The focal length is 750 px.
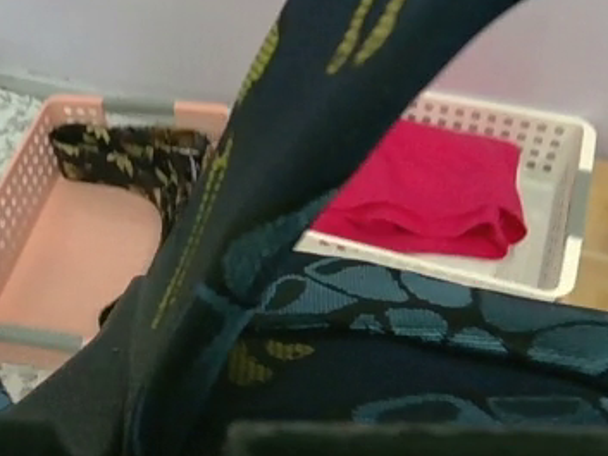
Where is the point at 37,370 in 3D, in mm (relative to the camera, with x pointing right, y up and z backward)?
(-241, -130, -647)

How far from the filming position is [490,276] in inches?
26.36

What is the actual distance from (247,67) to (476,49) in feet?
0.770

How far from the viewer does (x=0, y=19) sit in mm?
861

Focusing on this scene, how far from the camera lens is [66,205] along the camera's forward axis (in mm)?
774

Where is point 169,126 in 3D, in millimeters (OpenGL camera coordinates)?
(-141, 106, -764)

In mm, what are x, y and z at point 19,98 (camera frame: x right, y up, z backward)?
(-359, 164, -894)

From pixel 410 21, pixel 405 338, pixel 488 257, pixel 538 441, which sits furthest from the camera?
pixel 488 257

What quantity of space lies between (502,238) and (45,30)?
56.2 cm

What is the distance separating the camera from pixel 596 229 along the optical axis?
2.378ft

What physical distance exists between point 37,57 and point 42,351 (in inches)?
17.48

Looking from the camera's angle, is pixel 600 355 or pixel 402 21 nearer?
pixel 402 21

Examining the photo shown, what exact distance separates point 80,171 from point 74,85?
0.170 meters

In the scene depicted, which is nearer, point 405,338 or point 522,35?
point 405,338

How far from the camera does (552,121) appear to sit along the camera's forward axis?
73.6cm

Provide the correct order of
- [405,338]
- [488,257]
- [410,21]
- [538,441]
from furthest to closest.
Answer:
[488,257] > [405,338] > [410,21] > [538,441]

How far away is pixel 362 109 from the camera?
2.48 inches

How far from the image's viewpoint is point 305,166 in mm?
64

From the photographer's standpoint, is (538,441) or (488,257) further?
(488,257)

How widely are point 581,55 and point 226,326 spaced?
0.686 m

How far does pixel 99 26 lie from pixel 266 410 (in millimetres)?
812

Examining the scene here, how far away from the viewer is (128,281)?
2.331ft

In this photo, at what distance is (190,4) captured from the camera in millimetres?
760
